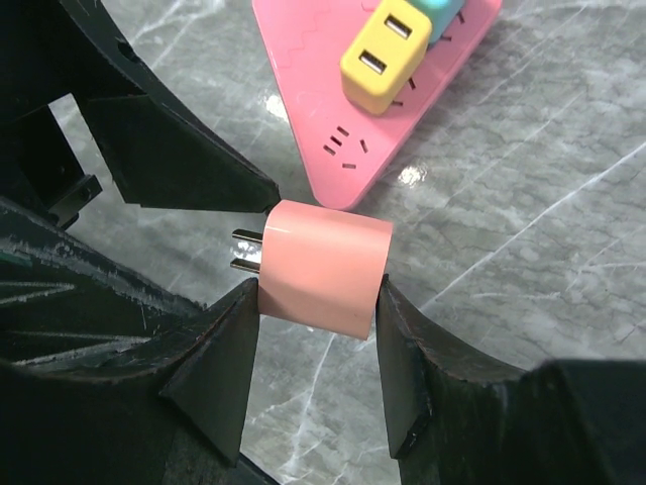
The z-distance from the camera to the pink plug at 323,267 is 132mm.
The z-distance from the camera to the power strip at 328,121 is 219mm.
The z-distance from the camera to the spot at pixel 410,389 is 79mm.
The z-distance from the camera to the spot at pixel 243,291 is 131mm.
